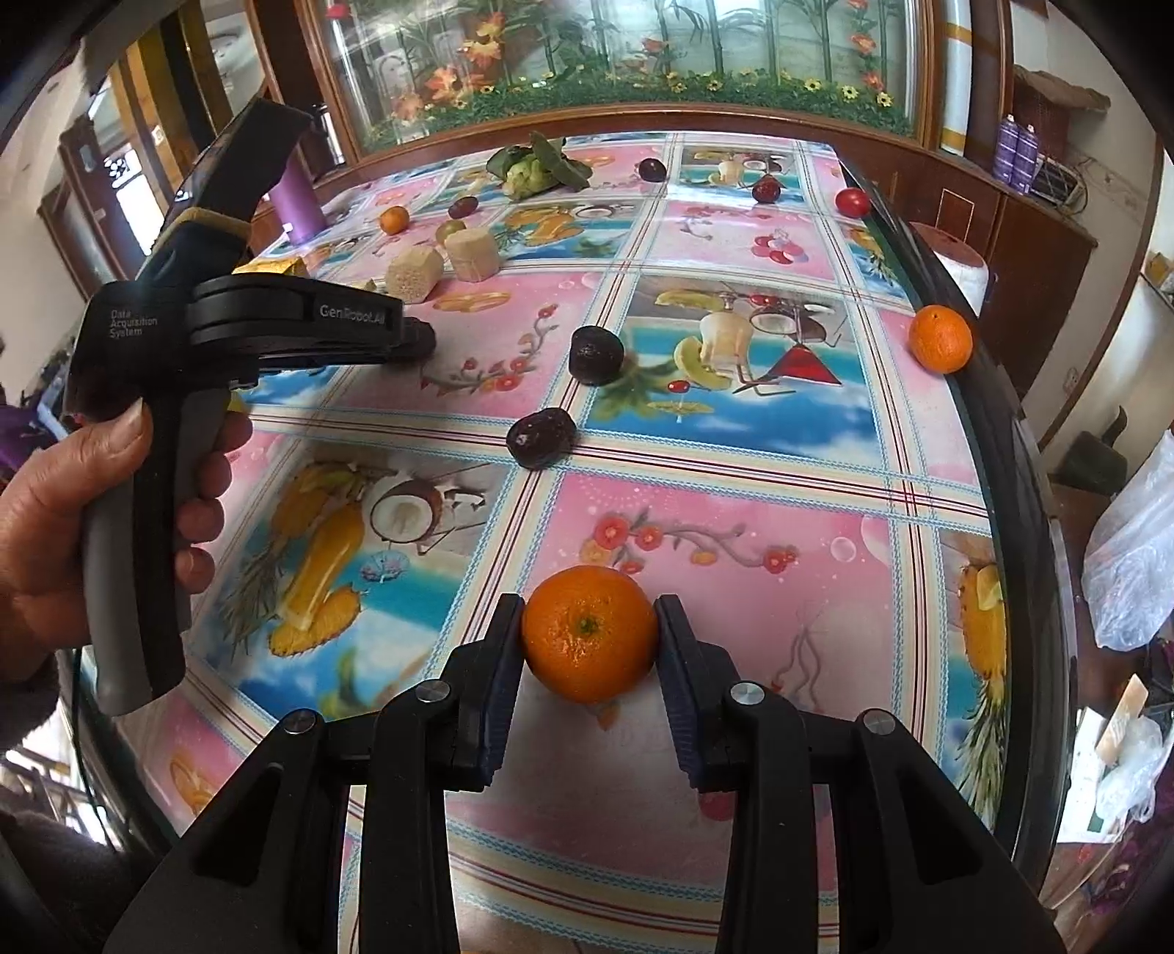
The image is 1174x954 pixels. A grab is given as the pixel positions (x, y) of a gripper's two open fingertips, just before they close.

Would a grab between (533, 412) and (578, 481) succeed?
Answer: Yes

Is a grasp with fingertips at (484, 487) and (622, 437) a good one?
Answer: No

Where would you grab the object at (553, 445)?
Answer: [[494, 470], [592, 420]]

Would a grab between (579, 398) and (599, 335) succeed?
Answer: Yes

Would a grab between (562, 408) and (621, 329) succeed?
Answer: Yes

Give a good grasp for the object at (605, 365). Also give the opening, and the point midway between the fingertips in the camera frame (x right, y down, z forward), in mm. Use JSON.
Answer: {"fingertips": [[546, 373], [646, 358]], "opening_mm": 45, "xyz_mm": [6, -55, 193]}

